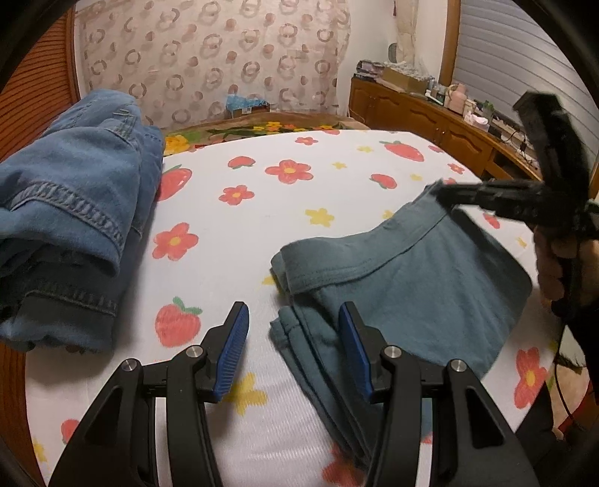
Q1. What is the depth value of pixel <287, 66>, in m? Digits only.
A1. 1.525

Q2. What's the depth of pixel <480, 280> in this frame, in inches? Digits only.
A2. 6.2

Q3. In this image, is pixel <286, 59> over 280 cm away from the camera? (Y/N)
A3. N.

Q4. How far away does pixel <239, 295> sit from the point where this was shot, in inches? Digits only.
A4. 6.1

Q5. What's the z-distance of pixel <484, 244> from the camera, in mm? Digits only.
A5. 174

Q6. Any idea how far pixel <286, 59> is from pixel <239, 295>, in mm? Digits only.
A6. 2128

